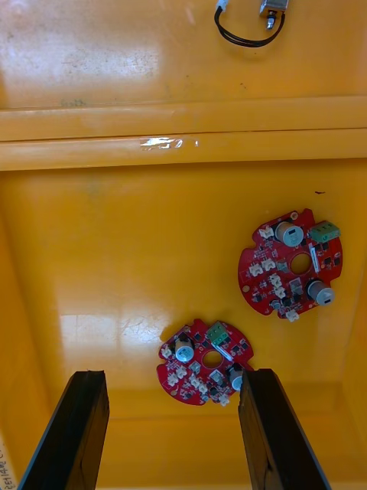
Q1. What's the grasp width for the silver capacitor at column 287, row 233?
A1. 2.0 cm or so.

